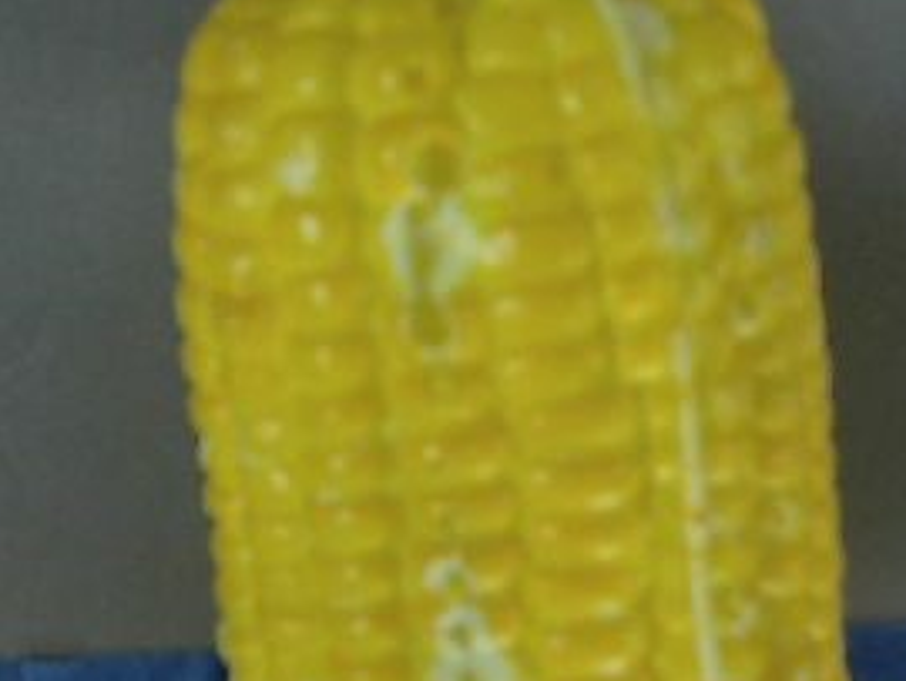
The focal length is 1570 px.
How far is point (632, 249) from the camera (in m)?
0.105
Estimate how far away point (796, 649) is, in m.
0.112
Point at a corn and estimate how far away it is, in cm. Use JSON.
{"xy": [501, 263], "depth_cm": 10.4}
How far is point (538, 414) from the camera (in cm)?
10.5
